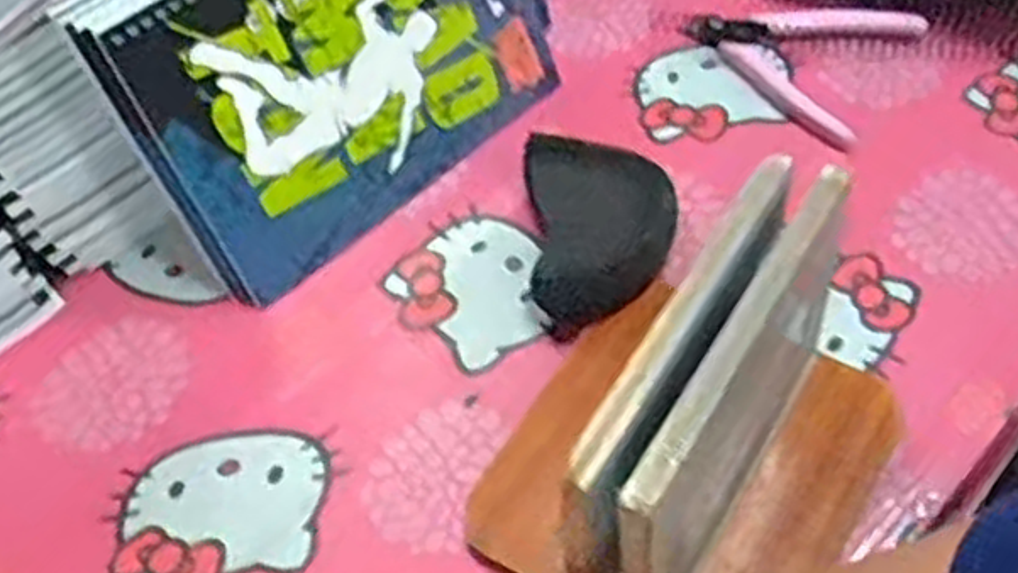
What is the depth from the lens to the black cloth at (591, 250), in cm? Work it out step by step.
Edges: (564, 135), (564, 342)
Physical size across the line of sight ≈ 9.6 cm
Size in the image = 342 - 135 = 207 px
Focal length ≈ 1090 px
Depth = focal length · physical size / size in the image = 1090 · 9.6 / 207 = 50.6 cm
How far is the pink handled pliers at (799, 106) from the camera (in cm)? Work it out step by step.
Edges: (686, 31), (928, 31)
Physical size across the line of sight ≈ 12.9 cm
Size in the image = 928 - 686 = 242 px
Depth = focal length · physical size / size in the image = 1090 · 12.9 / 242 = 58.1 cm
